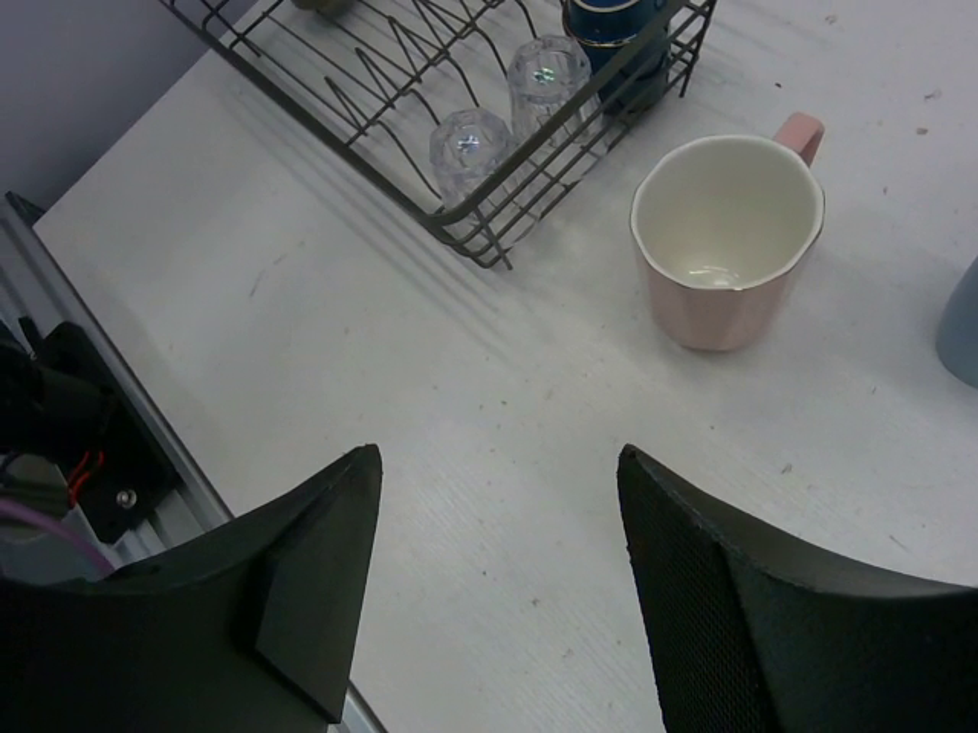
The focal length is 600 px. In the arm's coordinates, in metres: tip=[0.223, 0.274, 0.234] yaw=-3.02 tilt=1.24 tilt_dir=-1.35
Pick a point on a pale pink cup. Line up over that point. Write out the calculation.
Pale pink cup: at (728, 213)
Going straight down, the gripper lands at: (602, 532)
Offset right in the picture ≈ 0.082 m
Offset up in the picture ≈ 0.152 m
Picture right, in the arm's axes = (cos(yaw), sin(yaw)) = (cos(-3.02), sin(-3.02)) = (-0.993, -0.121)
Picture up, in the arm's axes = (-sin(yaw), cos(yaw)) = (0.121, -0.993)
Move = offset right · picture right + offset up · picture up = 0.082 · (-0.993, -0.121) + 0.152 · (0.121, -0.993) = (-0.063, -0.161) m
Goal = tip + move = (0.223, 0.274) + (-0.063, -0.161) = (0.160, 0.113) m
Length of the move = √((-0.063)² + (-0.161)²) = 0.173 m
Lined up before moving (within 0.02 m)? 0.173 ≥ 0.02, so no
